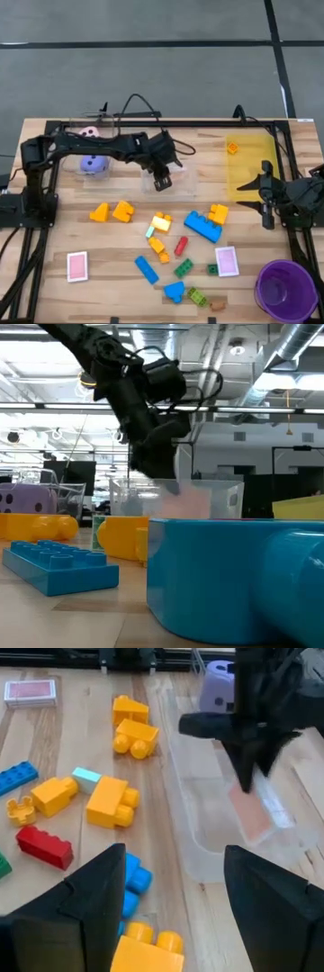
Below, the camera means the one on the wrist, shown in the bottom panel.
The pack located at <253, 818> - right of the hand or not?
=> Yes.
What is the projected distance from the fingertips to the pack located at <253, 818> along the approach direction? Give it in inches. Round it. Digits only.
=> 10
